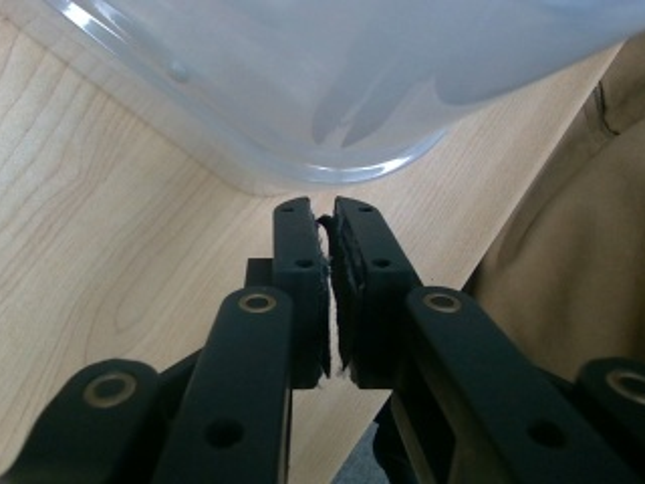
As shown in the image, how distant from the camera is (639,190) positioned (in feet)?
0.75

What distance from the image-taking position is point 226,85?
201mm

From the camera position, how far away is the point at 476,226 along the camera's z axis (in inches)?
9.33

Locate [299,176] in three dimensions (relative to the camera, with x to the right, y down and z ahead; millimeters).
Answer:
(-12, -32, 212)

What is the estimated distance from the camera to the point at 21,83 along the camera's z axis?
0.594 ft

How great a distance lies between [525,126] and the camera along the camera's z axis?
24.3cm

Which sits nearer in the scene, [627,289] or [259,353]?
[259,353]

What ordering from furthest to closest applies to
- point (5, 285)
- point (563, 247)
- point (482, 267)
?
point (482, 267) > point (563, 247) > point (5, 285)

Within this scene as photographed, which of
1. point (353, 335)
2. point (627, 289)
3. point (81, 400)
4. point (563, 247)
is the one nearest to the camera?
point (81, 400)

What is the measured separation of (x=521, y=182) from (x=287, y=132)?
0.13 meters

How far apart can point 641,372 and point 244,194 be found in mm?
169

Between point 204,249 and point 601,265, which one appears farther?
point 601,265

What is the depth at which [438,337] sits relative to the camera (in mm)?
68

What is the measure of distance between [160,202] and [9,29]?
9.8 cm

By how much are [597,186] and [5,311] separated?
301mm

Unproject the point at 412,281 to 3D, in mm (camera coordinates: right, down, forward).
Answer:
(17, 8, 86)

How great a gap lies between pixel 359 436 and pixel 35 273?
6.83 inches

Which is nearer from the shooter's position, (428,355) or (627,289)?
(428,355)

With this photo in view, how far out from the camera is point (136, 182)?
7.64 inches

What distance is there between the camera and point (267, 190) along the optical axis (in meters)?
0.21

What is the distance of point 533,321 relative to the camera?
0.25m

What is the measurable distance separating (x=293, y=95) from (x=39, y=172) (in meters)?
0.12

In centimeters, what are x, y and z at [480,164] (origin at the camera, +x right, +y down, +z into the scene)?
(8.3, -4.1, 23.7)
